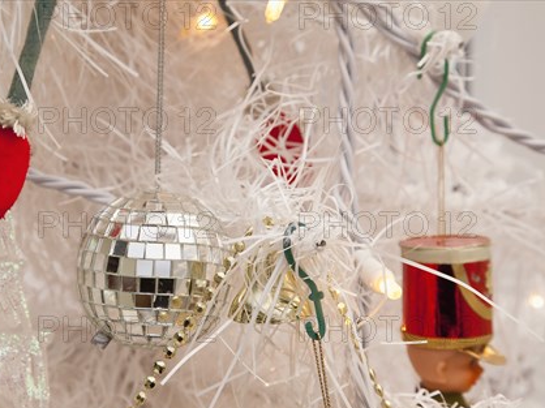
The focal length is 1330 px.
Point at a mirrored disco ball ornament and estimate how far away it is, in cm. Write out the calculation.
Pixel: (149, 267)
Endpoints: (107, 335), (191, 198)
Apparent size = sqrt((191 - 107)^2 + (335 - 198)^2) = 161 px
Real size ≈ 5.3 cm
Distance = focal length * real size / apparent size = 1330 * 5.3 / 161 = 43.8 cm
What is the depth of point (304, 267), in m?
0.441
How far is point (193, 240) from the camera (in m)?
0.440
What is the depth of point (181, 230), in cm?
44.0
